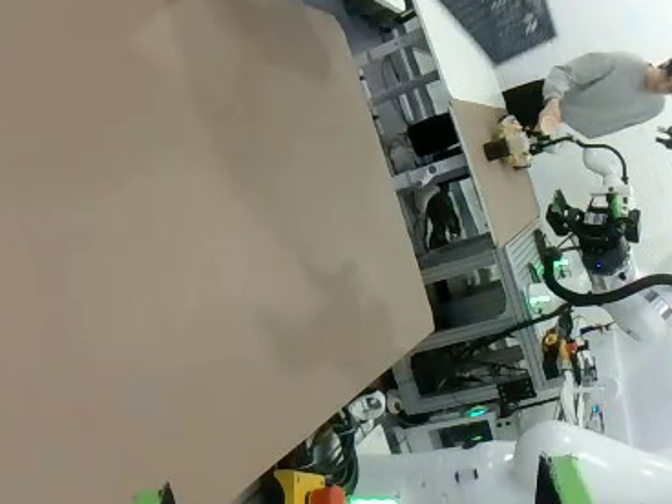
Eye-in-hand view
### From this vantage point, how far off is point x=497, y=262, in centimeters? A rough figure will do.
Approximately 254 cm.

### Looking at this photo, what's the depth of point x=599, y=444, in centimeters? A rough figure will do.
It's about 82 cm away.

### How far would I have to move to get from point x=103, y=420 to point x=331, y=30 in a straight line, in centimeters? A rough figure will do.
Around 85 cm, point to point.

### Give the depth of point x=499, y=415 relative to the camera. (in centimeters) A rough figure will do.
It's about 282 cm away.

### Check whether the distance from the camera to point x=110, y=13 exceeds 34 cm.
Yes.

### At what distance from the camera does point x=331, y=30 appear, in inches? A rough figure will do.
Estimated at 45 in.

